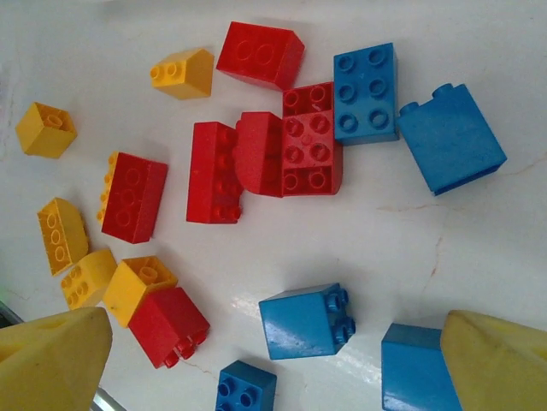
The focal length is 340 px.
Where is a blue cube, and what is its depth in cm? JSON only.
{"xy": [308, 321], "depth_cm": 17.3}
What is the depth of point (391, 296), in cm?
18.4
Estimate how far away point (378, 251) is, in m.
0.188
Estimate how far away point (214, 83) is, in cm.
24.8
